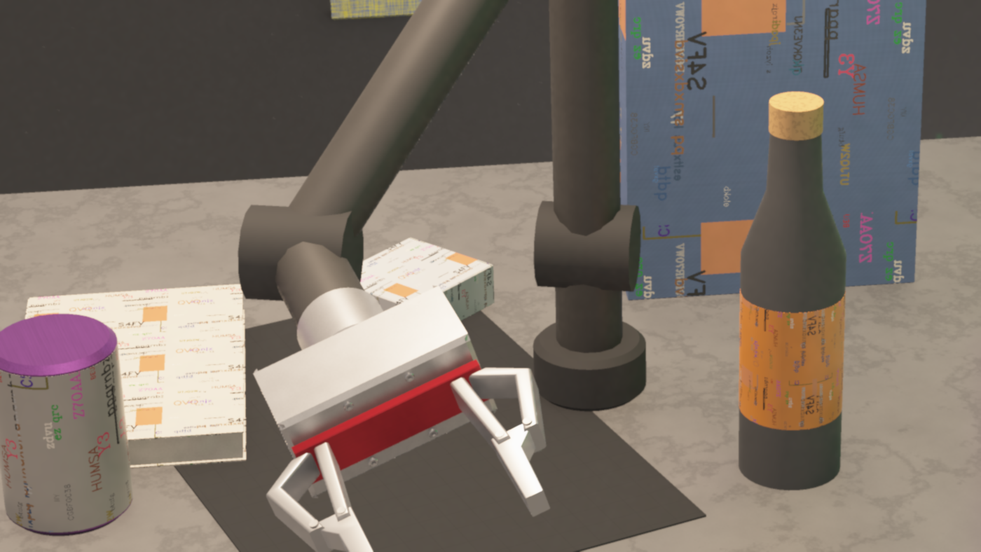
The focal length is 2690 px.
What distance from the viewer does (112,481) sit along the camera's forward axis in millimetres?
1541

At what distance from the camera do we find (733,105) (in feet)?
5.727

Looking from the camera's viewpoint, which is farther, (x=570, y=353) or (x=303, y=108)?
(x=303, y=108)

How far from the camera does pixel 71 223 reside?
194.3 cm

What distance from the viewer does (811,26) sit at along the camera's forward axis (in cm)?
172.7

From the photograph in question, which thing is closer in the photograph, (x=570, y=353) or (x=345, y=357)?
(x=345, y=357)

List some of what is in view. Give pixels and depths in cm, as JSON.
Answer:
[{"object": "bottle", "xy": [792, 312], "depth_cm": 151.6}]

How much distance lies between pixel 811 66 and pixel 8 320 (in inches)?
22.00

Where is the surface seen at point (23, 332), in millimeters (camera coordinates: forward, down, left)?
(1535, 32, 266)

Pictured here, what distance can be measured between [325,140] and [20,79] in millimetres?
547

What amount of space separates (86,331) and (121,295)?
0.250 metres

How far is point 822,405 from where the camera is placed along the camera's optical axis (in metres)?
1.546

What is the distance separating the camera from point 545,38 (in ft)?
13.534

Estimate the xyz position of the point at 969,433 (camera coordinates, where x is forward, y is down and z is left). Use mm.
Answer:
(1620, 95, -288)

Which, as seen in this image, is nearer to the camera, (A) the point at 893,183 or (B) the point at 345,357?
(B) the point at 345,357

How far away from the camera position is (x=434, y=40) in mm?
1490

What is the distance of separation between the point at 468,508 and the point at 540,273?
161 millimetres

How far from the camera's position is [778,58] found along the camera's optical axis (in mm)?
1734
